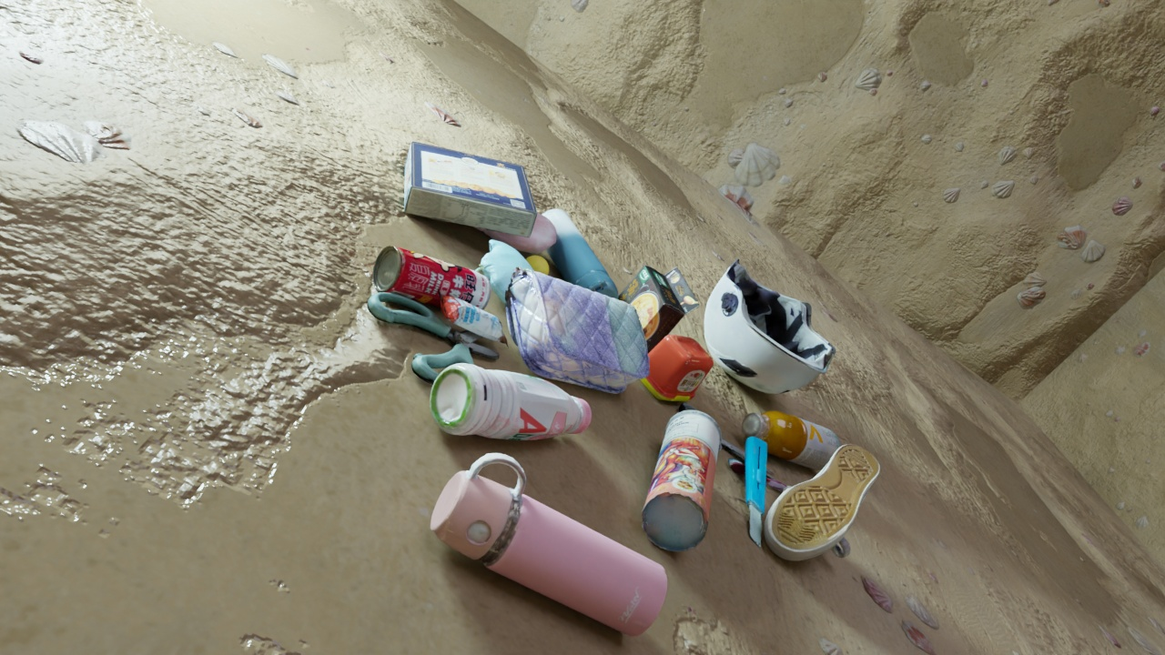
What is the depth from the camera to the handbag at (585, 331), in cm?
106.0
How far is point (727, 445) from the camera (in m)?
1.17
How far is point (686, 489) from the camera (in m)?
0.91
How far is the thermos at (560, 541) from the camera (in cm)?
68.5
